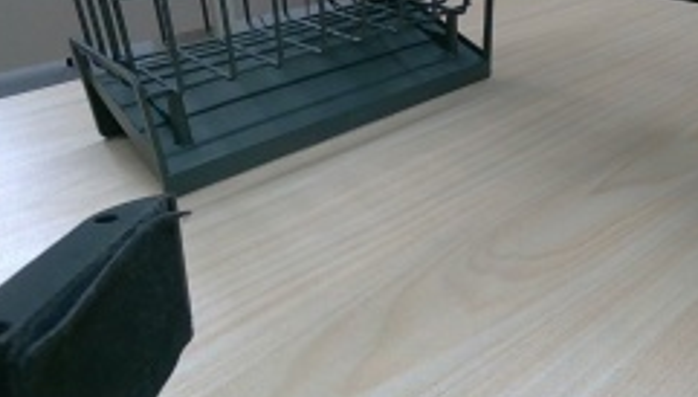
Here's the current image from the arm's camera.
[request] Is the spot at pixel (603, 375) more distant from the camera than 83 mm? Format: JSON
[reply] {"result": true}
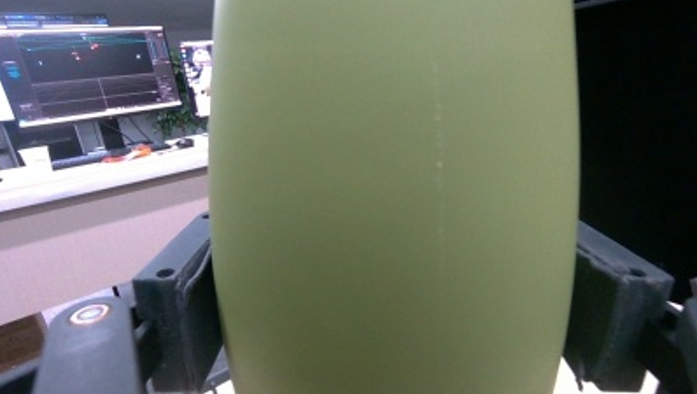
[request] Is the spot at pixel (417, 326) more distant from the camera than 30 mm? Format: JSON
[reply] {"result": true}
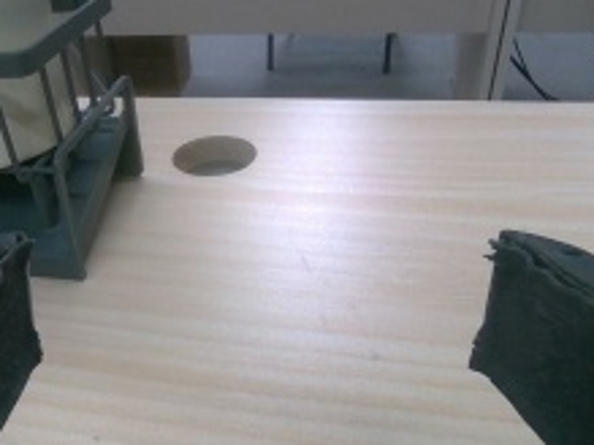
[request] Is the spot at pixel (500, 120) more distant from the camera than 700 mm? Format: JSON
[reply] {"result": false}
